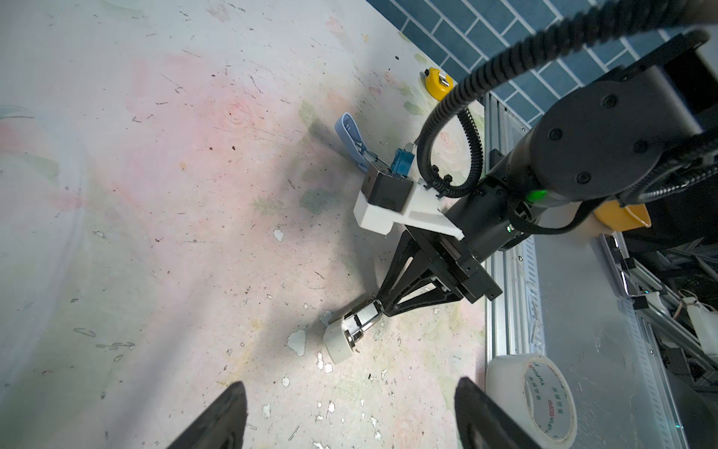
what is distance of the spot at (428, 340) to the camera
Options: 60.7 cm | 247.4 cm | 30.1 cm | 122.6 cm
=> 30.1 cm
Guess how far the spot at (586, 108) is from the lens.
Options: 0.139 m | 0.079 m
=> 0.139 m
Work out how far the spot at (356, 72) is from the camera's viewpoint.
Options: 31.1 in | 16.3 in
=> 16.3 in
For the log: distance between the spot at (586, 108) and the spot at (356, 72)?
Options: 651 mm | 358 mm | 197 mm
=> 358 mm
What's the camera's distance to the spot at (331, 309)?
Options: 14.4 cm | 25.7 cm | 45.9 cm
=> 25.7 cm
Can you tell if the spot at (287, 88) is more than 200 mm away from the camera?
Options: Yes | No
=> Yes
